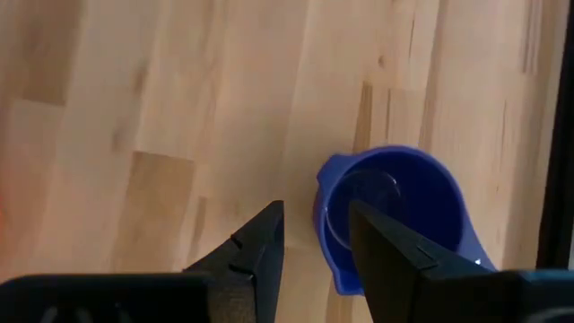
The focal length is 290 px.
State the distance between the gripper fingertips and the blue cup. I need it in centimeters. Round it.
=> 9
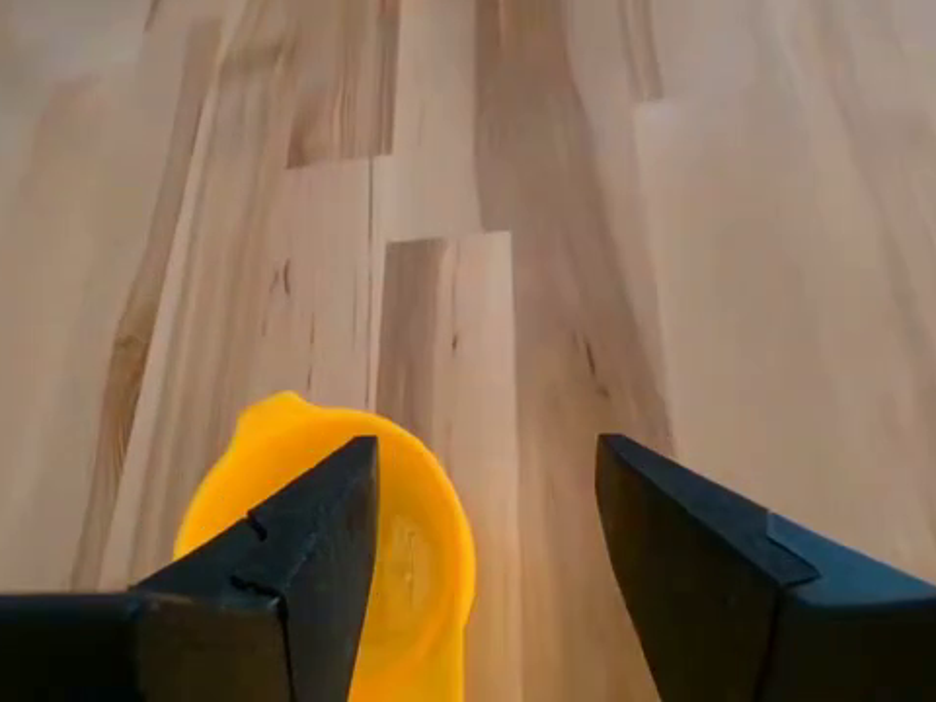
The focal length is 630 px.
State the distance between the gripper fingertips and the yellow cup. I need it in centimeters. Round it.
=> 5
